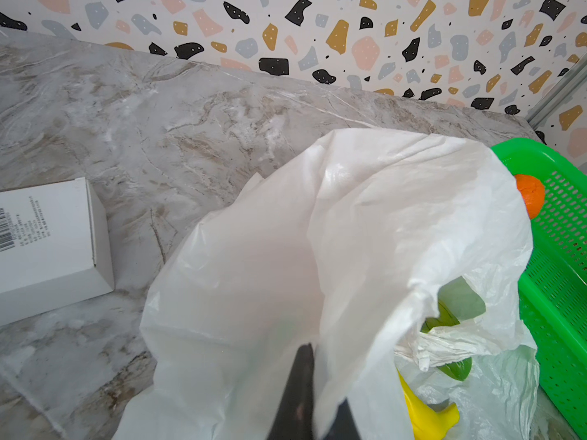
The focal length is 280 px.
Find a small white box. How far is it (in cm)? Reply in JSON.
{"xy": [22, 250], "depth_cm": 21.4}
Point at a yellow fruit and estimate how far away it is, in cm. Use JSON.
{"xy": [431, 423], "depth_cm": 23.7}
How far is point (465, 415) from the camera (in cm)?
27.3
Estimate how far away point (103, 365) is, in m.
0.229
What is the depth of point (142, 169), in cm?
33.6
